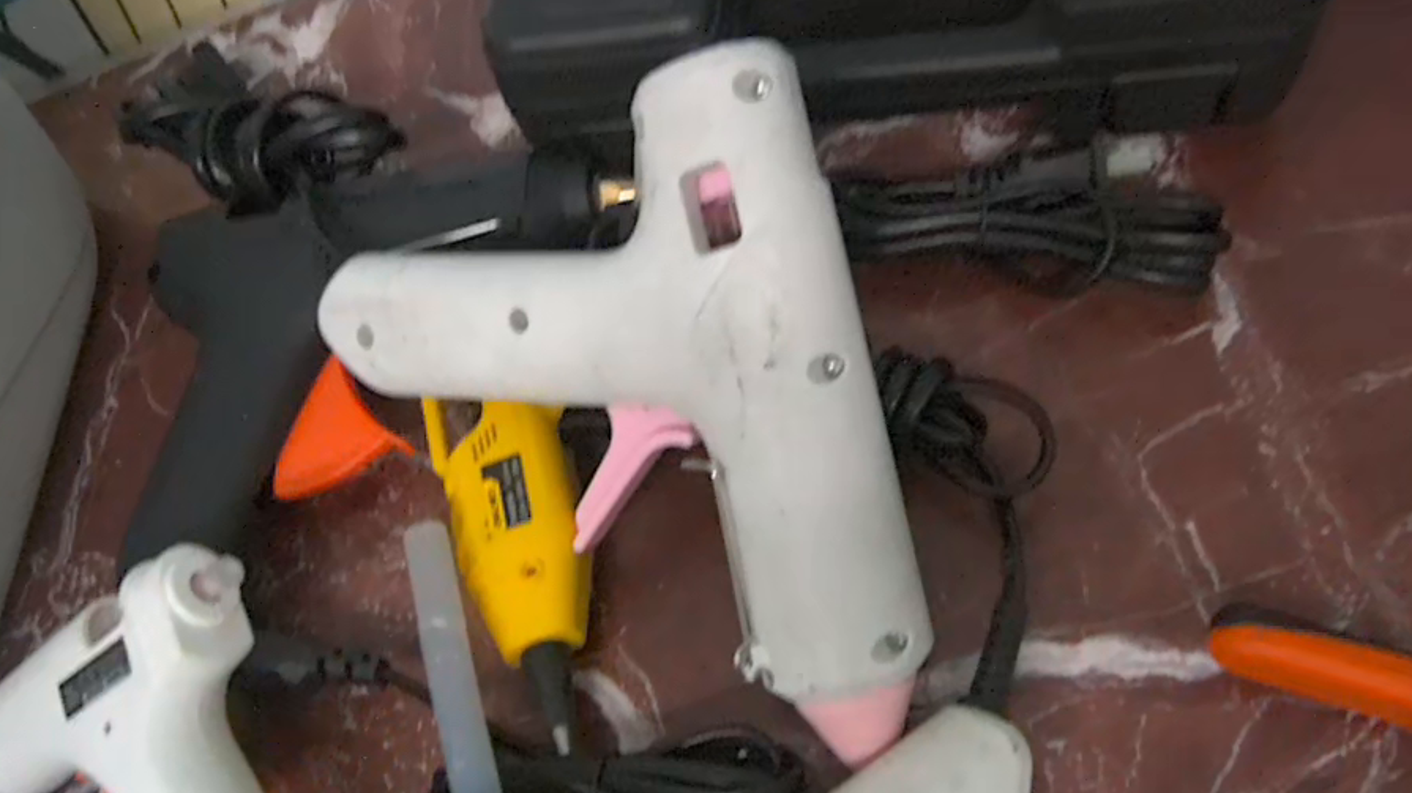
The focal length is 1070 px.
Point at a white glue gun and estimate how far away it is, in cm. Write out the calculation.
Position in the image: (694, 330)
Opposite edges: (591, 252), (894, 736)
Size in pixels = sqrt((894 - 591)^2 + (736 - 252)^2) = 571 px
Physical size ≈ 13.3 cm
Depth = focal length * physical size / size in pixels = 1070 * 13.3 / 571 = 24.9 cm
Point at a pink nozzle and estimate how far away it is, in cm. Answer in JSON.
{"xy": [852, 724], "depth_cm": 25.7}
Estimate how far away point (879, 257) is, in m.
0.32
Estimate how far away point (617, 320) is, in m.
0.26
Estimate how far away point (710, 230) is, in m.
0.25
